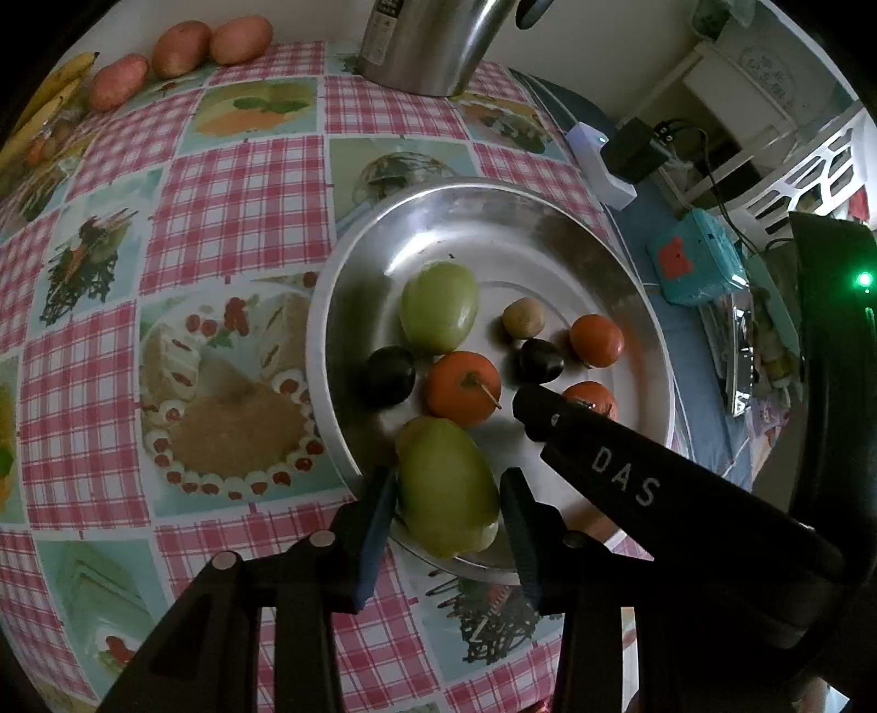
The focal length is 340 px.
The estimated width of the large pale green pear-shaped fruit is 1.2 inches.
From where the picture was taken, the pink checked tablecloth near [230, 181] is about 6.3 inches away.
The round shiny steel tray has a depth from the camera of 8.1 inches.
